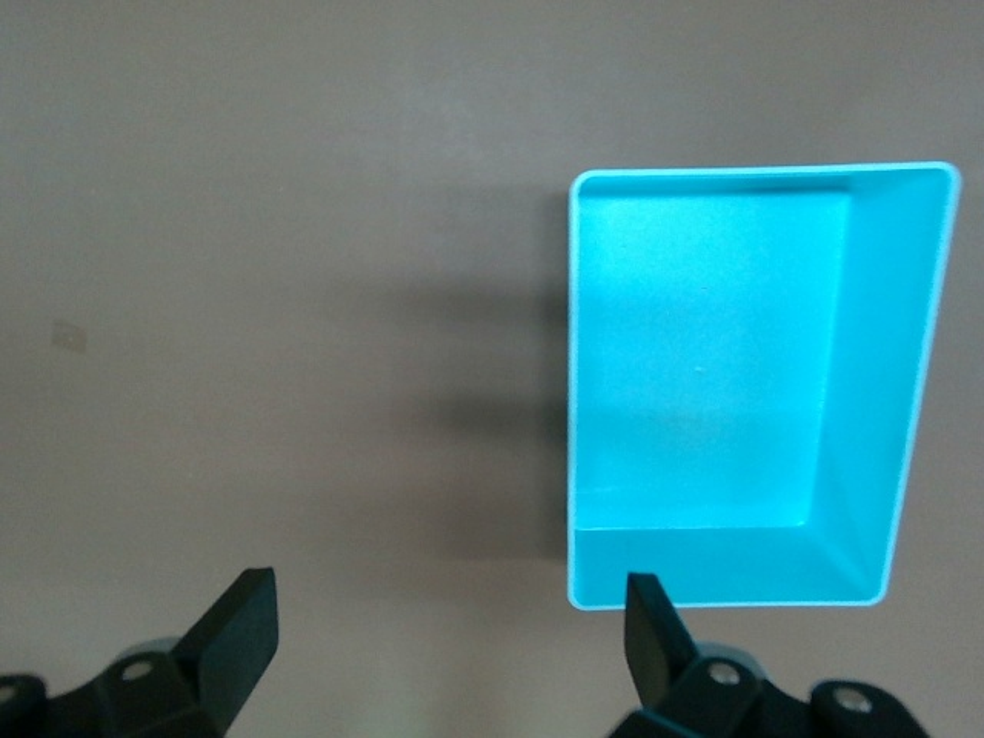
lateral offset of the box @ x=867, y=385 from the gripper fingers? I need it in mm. 305 right
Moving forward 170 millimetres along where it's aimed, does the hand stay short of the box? yes
